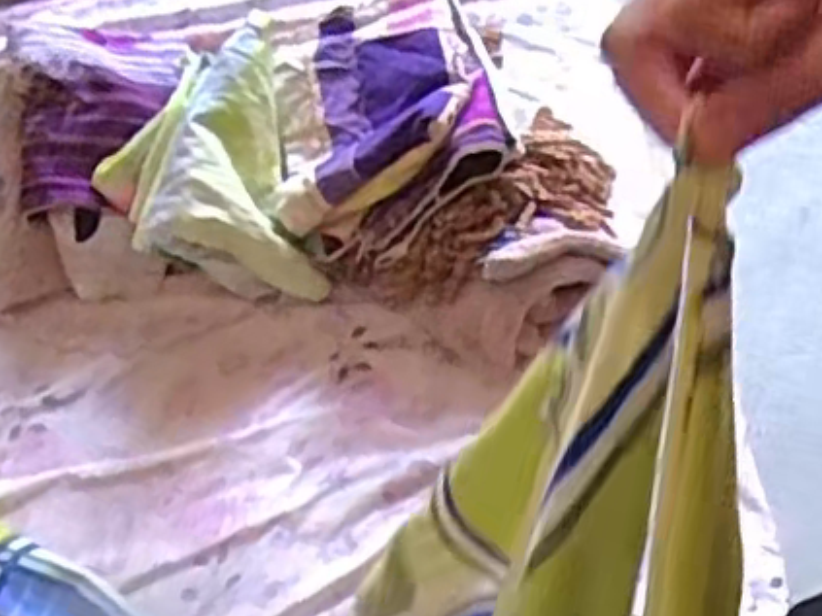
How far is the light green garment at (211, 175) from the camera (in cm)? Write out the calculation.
Edge pixels: (251, 14), (319, 302)
Actual size ≈ 26.4 cm
Size in the image = √((319 - 251)² + (302 - 14)²) = 296 px
Focal length ≈ 1140 px
Depth = focal length × actual size / size in the image = 1140 × 26.4 / 296 = 101.7 cm
